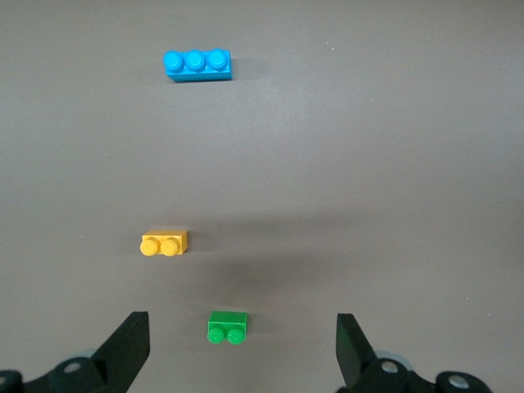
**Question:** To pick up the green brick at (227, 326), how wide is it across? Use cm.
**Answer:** 6.5 centimetres

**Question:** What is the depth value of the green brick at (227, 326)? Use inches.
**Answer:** 20.4 inches

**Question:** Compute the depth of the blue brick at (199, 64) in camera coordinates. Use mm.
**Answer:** 447 millimetres

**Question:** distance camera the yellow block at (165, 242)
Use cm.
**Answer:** 47.9 centimetres

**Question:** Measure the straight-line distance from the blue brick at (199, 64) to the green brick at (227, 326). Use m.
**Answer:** 0.406 metres

